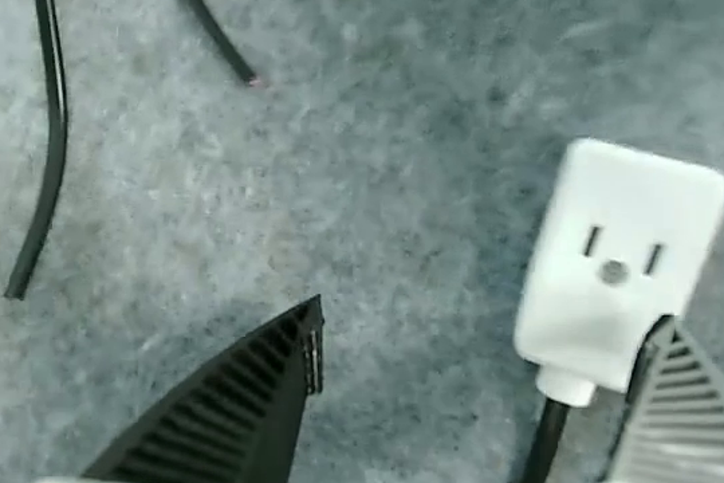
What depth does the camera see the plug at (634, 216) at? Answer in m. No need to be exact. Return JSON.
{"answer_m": 0.13}
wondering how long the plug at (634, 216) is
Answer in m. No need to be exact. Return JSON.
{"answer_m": 0.06}
